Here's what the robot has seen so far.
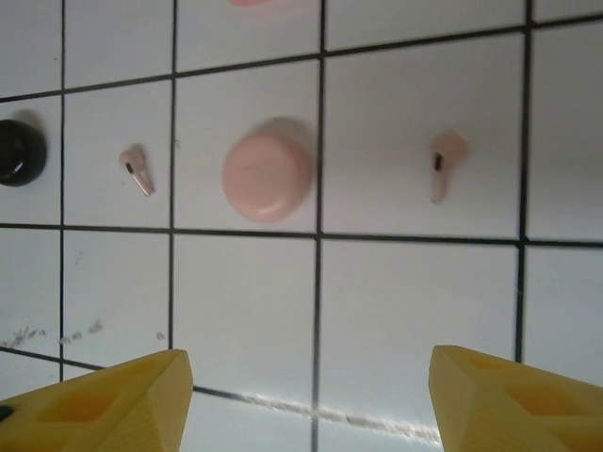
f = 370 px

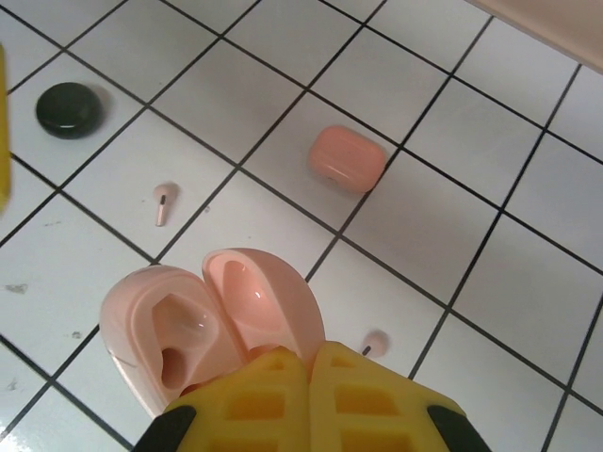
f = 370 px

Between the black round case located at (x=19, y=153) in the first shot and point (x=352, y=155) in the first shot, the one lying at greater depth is the black round case located at (x=19, y=153) in the first shot.
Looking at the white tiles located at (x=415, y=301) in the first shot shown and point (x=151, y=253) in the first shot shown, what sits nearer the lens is the white tiles located at (x=415, y=301) in the first shot shown.
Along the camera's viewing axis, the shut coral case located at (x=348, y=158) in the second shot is 294 mm out.
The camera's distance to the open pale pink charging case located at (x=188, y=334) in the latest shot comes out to 85 mm.
